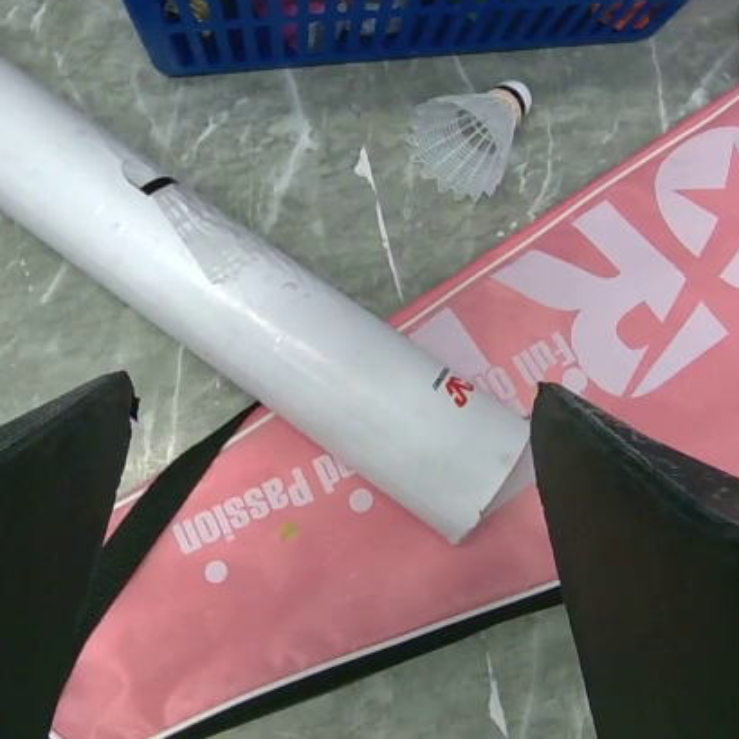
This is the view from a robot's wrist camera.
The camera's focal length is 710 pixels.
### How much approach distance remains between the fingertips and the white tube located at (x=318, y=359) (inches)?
Still 3.9 inches.

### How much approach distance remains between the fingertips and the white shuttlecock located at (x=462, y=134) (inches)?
Still 11.0 inches.

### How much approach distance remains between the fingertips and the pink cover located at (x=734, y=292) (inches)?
Still 6.9 inches.

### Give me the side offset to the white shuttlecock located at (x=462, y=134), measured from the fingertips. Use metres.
0.066 metres to the right.

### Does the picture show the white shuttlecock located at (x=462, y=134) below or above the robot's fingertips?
The white shuttlecock located at (x=462, y=134) appears above the robot's fingertips in the picture.

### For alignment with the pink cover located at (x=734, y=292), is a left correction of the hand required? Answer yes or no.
no

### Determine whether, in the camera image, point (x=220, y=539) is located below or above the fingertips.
In the camera image, point (x=220, y=539) is below the fingertips.

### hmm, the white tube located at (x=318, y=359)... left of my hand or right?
Left, as far as I can tell.

